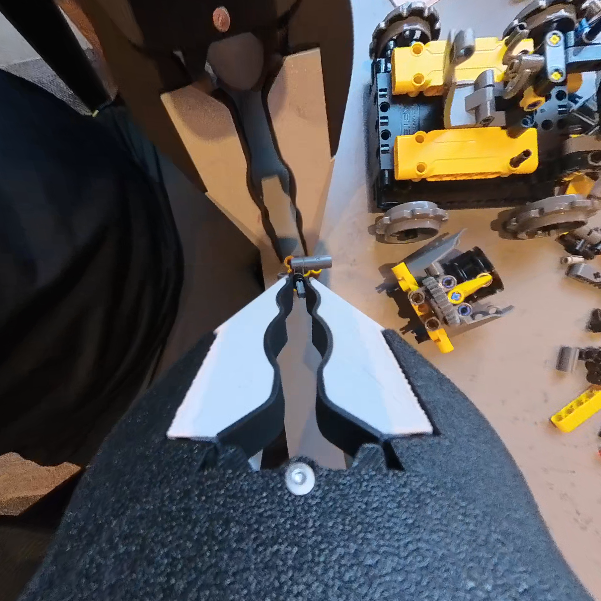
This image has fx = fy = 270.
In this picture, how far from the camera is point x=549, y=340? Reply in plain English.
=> 6.9 inches or so.
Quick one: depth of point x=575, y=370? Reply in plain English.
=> Somewhere near 6.8 inches.
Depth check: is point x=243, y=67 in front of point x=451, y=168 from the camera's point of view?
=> Yes.
